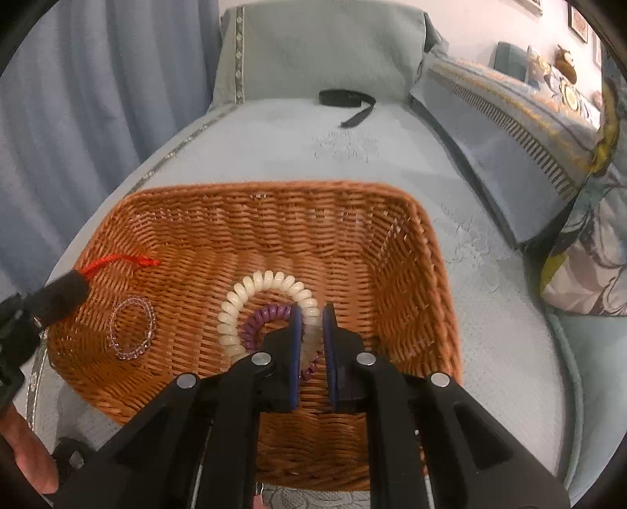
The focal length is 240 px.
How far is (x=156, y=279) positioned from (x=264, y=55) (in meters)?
0.873

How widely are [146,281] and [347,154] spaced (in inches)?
13.44

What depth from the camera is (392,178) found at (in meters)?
0.324

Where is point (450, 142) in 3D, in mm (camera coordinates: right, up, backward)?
(314, 253, -440)

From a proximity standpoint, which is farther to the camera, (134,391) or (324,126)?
(324,126)

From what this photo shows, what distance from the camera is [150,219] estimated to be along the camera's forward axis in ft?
0.686

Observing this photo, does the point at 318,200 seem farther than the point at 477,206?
No

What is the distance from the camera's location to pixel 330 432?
11.1cm

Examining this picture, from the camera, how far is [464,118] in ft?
1.286

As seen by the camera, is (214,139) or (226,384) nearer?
(226,384)

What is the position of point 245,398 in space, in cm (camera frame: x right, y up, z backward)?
(-2.0, -4.3, -6.1)

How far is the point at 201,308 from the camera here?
17.2 centimetres

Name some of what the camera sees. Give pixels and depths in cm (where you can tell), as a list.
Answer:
- black strap (347, 100): 63.5 cm
- wicker basket (274, 200): 18.8 cm
- purple spiral hair tie (261, 319)
- clear bead bracelet (131, 329)
- cream spiral hair tie (251, 290)

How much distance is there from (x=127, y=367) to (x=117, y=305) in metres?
0.064

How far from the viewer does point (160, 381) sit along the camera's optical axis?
0.132m

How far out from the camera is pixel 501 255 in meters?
0.236

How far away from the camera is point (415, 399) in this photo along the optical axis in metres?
0.065

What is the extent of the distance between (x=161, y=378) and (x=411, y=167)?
423 millimetres
